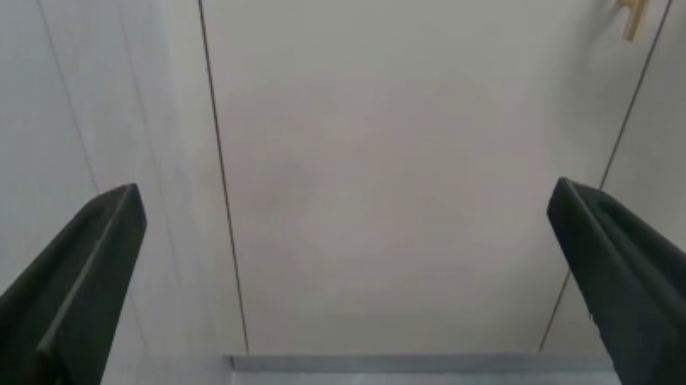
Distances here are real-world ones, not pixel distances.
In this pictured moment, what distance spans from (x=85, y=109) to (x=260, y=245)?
326 mm

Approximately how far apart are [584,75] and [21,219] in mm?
463

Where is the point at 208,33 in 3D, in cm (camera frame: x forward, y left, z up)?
(46.0, 11.3, 13.3)

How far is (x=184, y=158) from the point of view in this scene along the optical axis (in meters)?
0.512

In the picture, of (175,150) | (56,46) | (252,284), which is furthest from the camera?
(252,284)

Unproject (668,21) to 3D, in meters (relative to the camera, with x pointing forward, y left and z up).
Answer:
(0.482, -0.273, 0.144)

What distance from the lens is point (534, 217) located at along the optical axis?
23.55 inches

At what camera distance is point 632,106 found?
525mm

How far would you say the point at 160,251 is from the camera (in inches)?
17.28

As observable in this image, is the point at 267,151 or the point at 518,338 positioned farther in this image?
the point at 518,338

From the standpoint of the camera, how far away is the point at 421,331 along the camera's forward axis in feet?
2.301

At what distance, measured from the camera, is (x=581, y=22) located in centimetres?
47.7

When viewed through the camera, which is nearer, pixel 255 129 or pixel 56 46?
pixel 56 46

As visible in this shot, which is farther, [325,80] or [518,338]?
[518,338]

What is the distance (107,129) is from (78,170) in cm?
4.5

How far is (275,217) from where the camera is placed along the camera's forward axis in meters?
0.581

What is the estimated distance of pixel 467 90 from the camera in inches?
19.99

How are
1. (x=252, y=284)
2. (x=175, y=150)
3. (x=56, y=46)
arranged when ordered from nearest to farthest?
(x=56, y=46), (x=175, y=150), (x=252, y=284)

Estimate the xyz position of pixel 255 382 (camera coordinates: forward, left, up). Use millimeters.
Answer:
(814, 132, -289)

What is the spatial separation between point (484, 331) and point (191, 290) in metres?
0.385

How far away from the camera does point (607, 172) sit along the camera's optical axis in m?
0.566

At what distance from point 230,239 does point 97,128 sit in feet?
0.968

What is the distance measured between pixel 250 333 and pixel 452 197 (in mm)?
312
